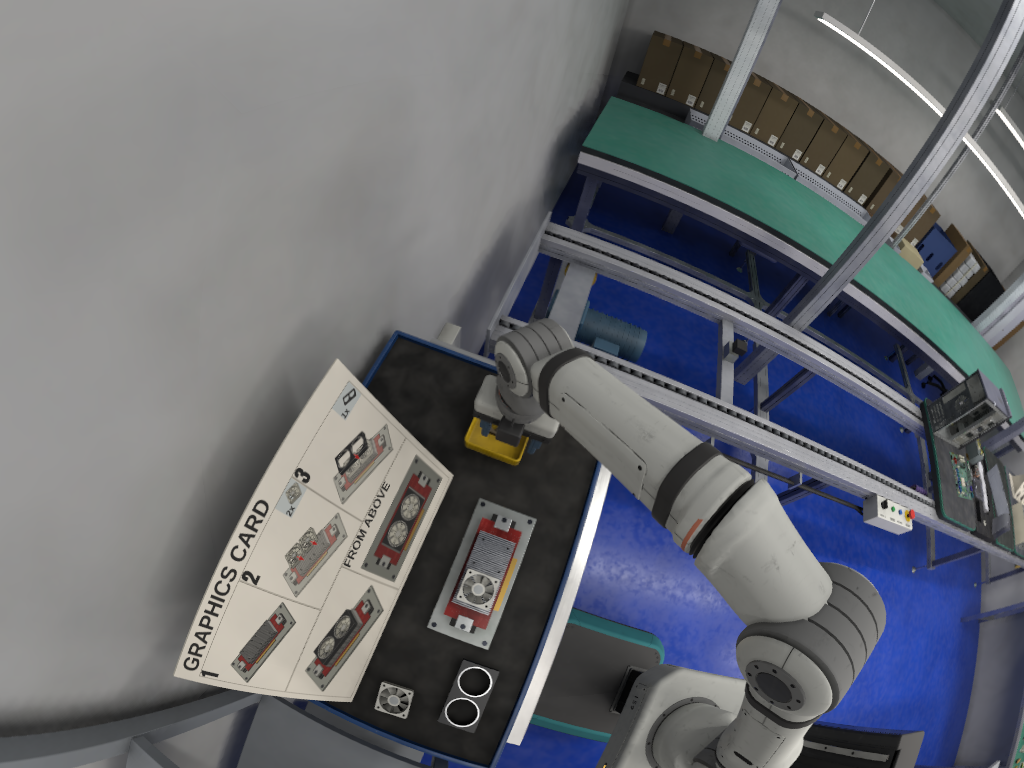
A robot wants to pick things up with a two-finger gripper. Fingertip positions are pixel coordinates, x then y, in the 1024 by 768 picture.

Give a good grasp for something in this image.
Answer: [[443, 686], [494, 703]]

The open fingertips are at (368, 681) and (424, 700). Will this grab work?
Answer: Yes

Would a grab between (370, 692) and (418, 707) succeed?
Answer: Yes

